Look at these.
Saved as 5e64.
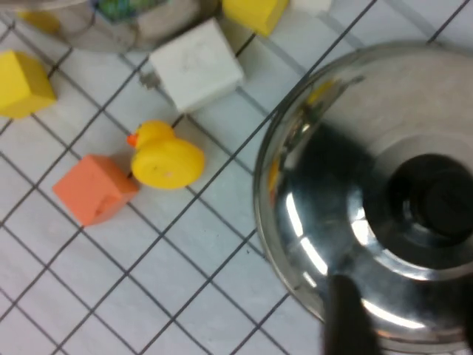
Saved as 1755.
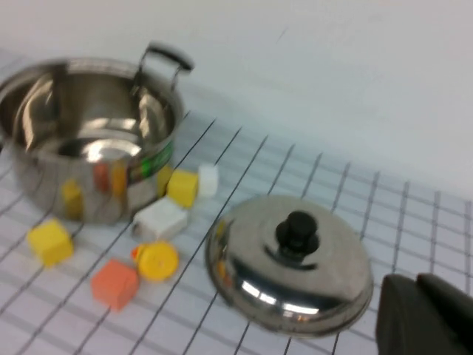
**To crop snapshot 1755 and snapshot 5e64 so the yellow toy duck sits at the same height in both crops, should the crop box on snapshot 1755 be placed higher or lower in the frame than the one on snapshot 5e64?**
lower

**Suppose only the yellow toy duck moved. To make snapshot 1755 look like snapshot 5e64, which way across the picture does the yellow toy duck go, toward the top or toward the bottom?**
toward the top

